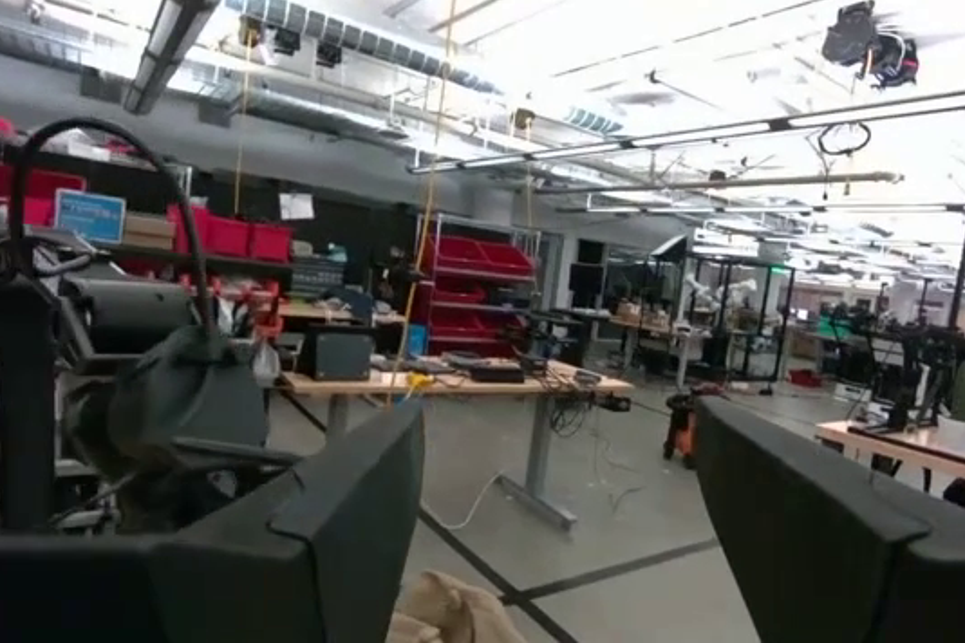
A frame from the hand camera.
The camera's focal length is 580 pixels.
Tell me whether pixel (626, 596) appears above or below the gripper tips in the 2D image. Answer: Below
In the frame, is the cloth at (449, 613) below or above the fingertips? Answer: Below
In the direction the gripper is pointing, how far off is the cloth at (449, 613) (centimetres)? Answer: 25.0
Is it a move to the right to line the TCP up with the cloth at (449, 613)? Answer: No
